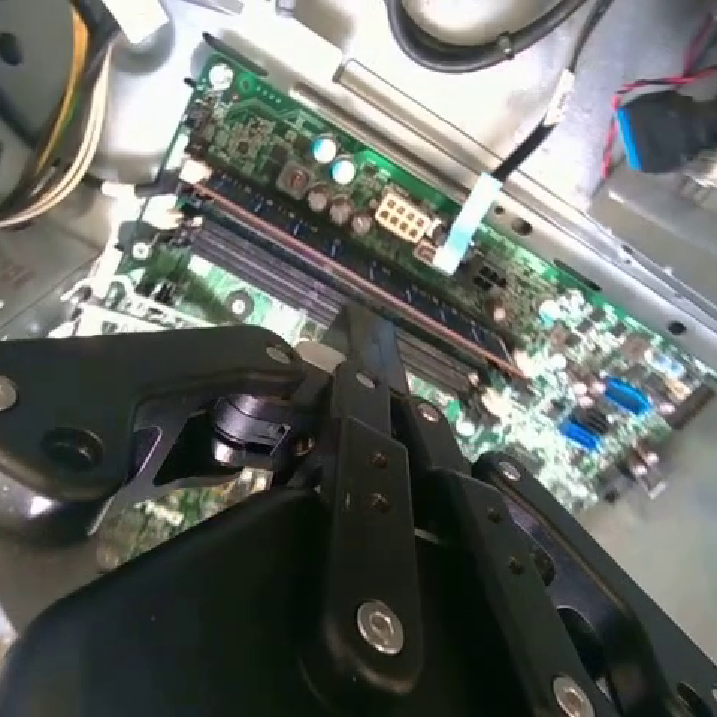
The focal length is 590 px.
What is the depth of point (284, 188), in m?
0.21
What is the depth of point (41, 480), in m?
0.06
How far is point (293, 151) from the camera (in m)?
0.21
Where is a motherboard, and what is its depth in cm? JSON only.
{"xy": [303, 223], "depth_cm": 21.3}
